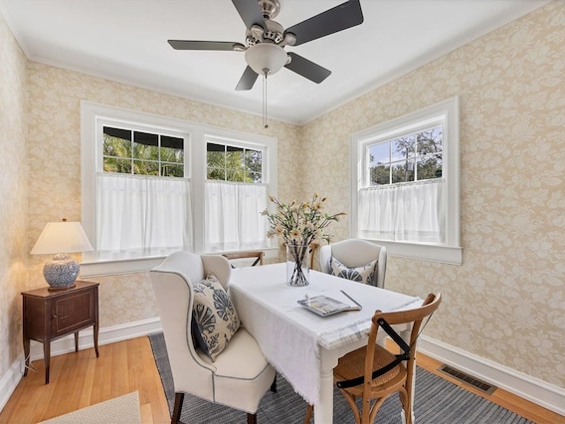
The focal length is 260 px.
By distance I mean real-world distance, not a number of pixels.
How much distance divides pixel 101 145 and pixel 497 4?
3.69 meters

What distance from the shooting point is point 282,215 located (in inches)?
74.2

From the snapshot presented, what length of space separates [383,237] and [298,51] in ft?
6.91

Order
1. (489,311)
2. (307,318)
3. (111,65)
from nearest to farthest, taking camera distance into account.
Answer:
(307,318) → (489,311) → (111,65)

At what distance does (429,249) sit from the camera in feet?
8.27

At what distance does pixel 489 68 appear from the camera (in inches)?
84.2

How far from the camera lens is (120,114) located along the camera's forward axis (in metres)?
2.79

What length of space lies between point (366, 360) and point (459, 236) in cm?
170

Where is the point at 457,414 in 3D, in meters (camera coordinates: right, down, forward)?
(1.14, 1.33, 1.76)

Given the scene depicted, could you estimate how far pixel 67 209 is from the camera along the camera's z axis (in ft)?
8.28

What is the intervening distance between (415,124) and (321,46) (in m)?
1.22

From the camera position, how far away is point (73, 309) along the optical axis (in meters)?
2.19

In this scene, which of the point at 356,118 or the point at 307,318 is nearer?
the point at 307,318

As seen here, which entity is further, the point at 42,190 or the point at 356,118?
the point at 356,118

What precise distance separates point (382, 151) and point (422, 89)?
73 cm

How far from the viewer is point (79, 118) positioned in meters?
2.58

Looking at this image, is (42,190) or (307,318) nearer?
(307,318)

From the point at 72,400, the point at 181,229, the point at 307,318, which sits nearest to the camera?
the point at 307,318

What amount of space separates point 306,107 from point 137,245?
2.79 meters

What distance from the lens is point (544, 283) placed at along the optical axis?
188 centimetres

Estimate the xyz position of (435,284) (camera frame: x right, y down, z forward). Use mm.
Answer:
(1414, 671, 2487)

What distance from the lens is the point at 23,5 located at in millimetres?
1808

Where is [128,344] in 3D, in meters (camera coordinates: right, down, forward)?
(-1.59, 1.37, 2.64)
